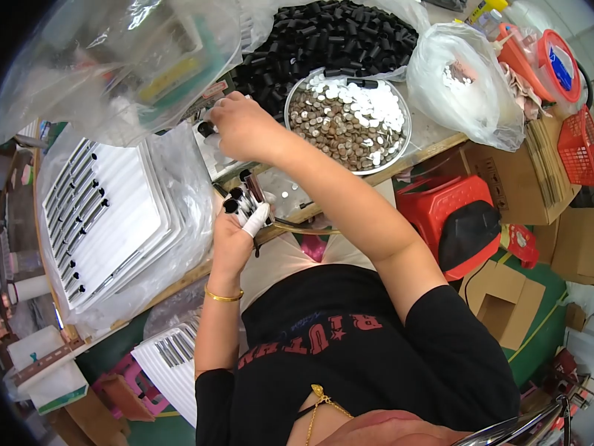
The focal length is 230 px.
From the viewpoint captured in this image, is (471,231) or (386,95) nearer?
(386,95)

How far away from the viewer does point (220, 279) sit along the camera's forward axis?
0.30m

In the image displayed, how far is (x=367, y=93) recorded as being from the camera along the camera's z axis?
1.189 ft

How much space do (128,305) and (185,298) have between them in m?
0.36

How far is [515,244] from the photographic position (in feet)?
2.86

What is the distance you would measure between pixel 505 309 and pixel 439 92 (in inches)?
44.96

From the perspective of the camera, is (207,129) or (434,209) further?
(434,209)

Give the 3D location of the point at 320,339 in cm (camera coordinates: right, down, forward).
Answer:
(2.6, 14.3, 25.6)

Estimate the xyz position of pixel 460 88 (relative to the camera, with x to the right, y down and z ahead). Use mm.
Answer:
(371, -326, 368)

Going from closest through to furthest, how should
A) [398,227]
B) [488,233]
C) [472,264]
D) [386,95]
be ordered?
[398,227], [386,95], [488,233], [472,264]

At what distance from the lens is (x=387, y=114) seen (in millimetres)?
370

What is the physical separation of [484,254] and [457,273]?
129 mm

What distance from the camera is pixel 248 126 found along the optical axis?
0.760 feet

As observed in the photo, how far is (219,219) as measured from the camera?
0.946ft

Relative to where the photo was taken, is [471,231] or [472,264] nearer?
[471,231]

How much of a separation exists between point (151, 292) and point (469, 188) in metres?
0.87

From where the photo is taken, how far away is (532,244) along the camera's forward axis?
86.3 centimetres

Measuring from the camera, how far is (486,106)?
0.32m

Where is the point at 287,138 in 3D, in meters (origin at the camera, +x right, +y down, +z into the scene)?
(-0.012, -0.090, 0.233)

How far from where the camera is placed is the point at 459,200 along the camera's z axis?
566 millimetres

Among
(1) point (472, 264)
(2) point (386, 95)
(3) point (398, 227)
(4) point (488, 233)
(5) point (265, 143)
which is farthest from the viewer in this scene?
(1) point (472, 264)

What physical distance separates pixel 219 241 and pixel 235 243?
0.03 metres

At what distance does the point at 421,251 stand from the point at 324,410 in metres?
0.22
